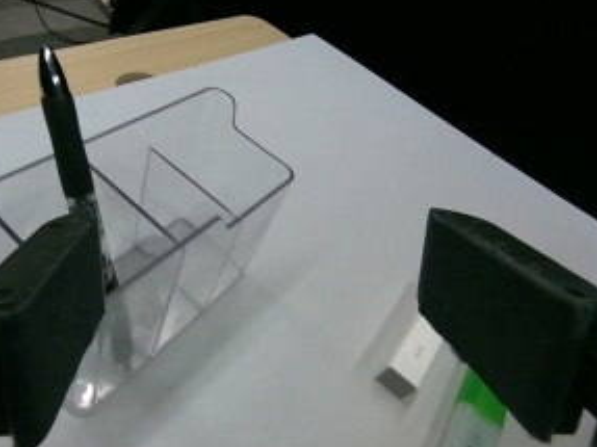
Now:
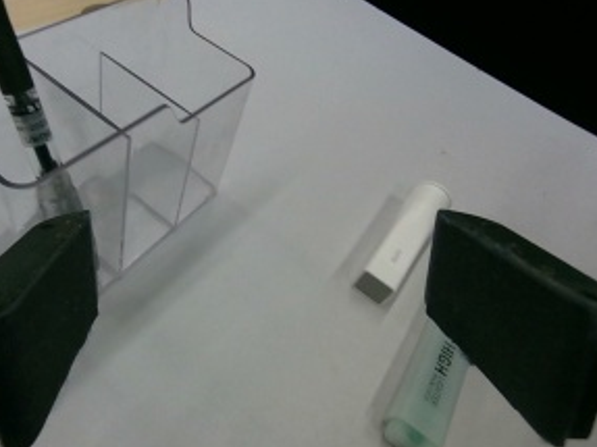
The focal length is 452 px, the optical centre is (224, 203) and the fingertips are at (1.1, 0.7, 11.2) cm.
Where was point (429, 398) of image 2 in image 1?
out of view
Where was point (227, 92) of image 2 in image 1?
[269, 195]
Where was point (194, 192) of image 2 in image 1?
[225, 276]
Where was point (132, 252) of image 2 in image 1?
[164, 336]
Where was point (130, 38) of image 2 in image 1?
[178, 135]
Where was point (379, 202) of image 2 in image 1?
[399, 291]
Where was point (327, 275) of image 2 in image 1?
[349, 365]
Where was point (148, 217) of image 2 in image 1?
[182, 302]
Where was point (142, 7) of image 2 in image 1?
[191, 107]
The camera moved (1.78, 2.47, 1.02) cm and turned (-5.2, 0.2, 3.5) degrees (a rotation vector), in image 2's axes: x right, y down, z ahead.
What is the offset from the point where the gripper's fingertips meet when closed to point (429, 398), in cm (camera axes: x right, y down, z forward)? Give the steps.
In image 1: out of view, so can't triangulate
Estimated depth ~ 20.3 cm
Right of the camera ~ 9.3 cm
Down from the camera ~ 8.9 cm
Offset = (right, down, depth) - fingertips = (9.3, 8.9, 20.3) - (1.1, 0.7, 11.2) = (8.2, 8.2, 9.1) cm
Would the fingertips close on that exact spot? no
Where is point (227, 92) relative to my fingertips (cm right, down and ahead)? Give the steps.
In image 1: (269, 195)
Lens distortion: small
With the camera's turn undone = (269, 195) rotated by (5.2, -0.2, -3.5) degrees = (266, 151)
Shift in y = 151 - 92 = 59 px
Pixels from centre = 151 - 203 = -52 px
Depth = (focal length * move down - pixels from centre * move ahead) / shift = (452 * 2.47 - (-52) * 1.02) / 59 = (1116.44 - (-53.04)) / 59 = 1169.48 / 59 = 19.8 cm
Right of the camera = (x - centre x) * depth / focal length = (227 - 224) * 19.8 / 452 = 0.1 cm
Down from the camera = (y - centre y) * depth / focal length = (92 - 203) * 19.8 / 452 = -4.9 cm
Offset = (right, down, depth) - fingertips = (0.1, -4.9, 19.8) - (1.1, 0.7, 11.2) = (-1.0, -5.6, 8.6) cm
Would the fingertips close on that exact spot? no
